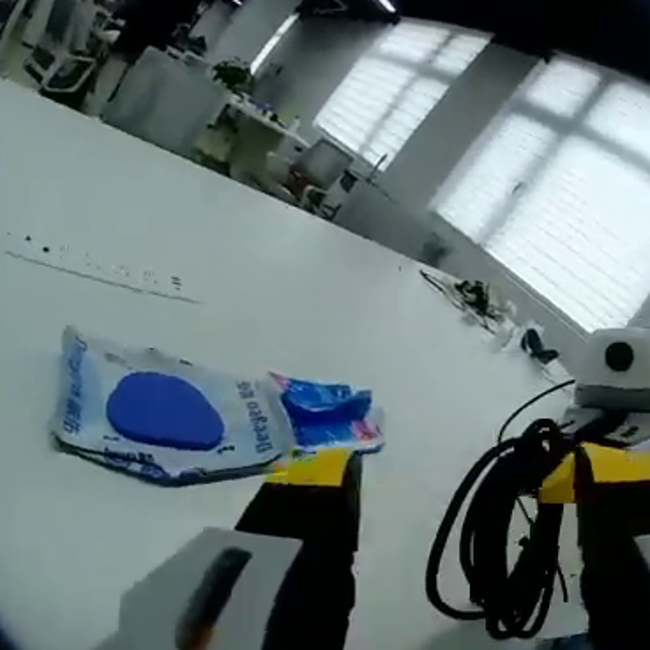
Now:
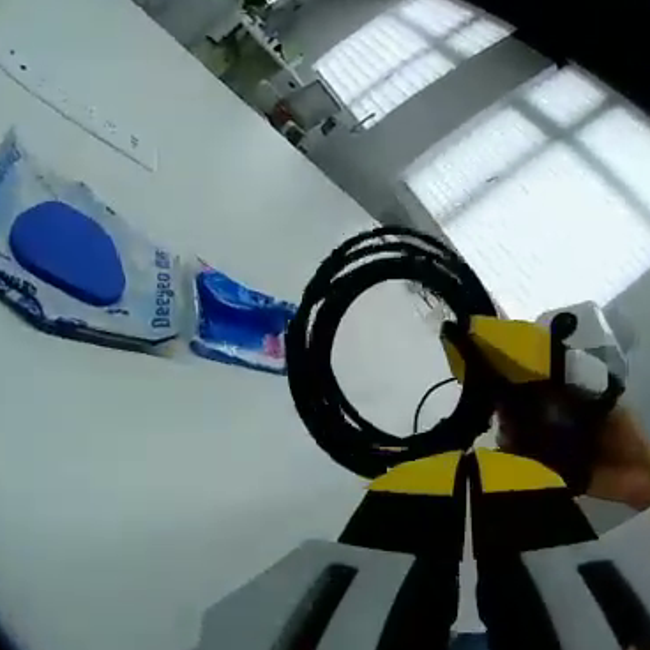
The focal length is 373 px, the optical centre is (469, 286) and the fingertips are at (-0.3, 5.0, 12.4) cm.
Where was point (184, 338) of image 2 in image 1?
[287, 451]
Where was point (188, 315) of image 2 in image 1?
[283, 431]
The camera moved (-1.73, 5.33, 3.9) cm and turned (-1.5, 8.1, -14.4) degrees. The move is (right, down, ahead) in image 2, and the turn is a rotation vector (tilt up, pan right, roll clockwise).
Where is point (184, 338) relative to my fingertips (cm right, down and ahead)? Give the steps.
Same point in image 1: (287, 451)
Lens distortion: too large to triangulate
Depth by eye ≈ 23.5 cm
Right of the camera ≈ -23.0 cm
Down from the camera ≈ 4.2 cm
From the fingertips = (right, down, depth) - fingertips = (-23.0, 4.2, 23.5) - (-0.3, 5.0, 12.4) = (-22.7, -0.8, 11.1) cm
Between the fingers? no
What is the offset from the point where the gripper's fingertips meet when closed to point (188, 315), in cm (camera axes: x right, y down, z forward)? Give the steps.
Same point in image 1: (283, 431)
Lens distortion: too large to triangulate
Depth by eye ≈ 23.1 cm
Right of the camera ≈ -22.0 cm
Down from the camera ≈ 2.2 cm
From the fingertips = (right, down, depth) - fingertips = (-22.0, 2.2, 23.1) - (-0.3, 5.0, 12.4) = (-21.7, -2.8, 10.7) cm
Between the fingers? no
